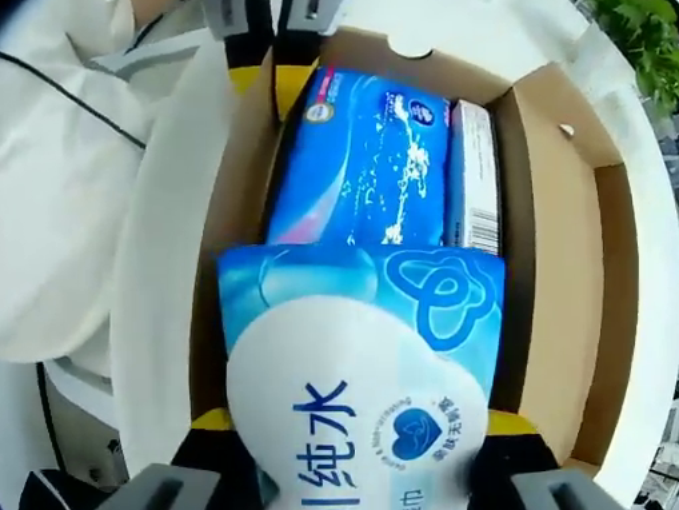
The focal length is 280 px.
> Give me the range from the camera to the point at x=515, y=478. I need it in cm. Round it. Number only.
4
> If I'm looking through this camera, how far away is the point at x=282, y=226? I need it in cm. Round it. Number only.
14
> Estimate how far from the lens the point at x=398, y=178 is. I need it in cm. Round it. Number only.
15
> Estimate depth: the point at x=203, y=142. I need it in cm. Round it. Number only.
20
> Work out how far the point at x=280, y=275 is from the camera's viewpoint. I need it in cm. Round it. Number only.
8
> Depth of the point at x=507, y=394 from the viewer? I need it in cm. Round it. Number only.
12
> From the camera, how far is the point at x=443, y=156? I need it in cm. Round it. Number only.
16
